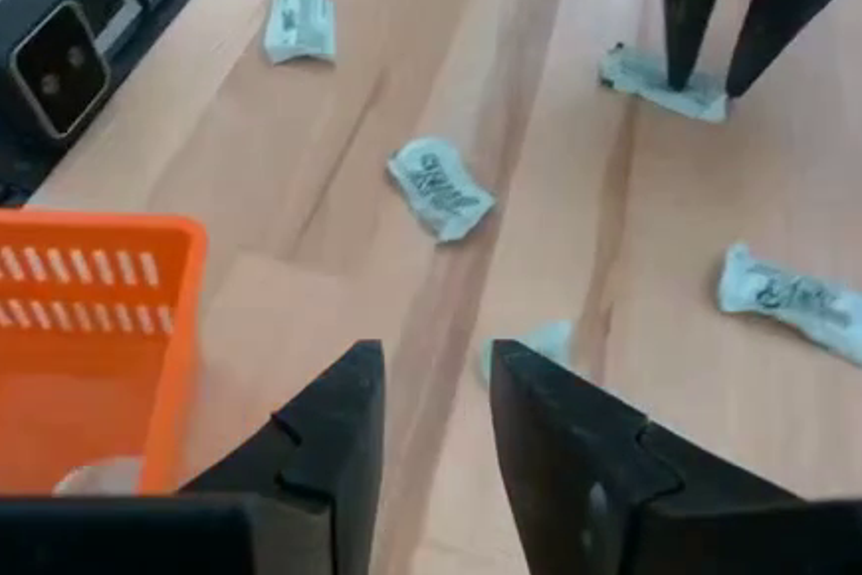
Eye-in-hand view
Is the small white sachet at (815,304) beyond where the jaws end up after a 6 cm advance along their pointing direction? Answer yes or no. yes
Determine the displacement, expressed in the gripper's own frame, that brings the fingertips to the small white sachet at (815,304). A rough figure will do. 15 cm to the right; 4 cm down; 12 cm forward
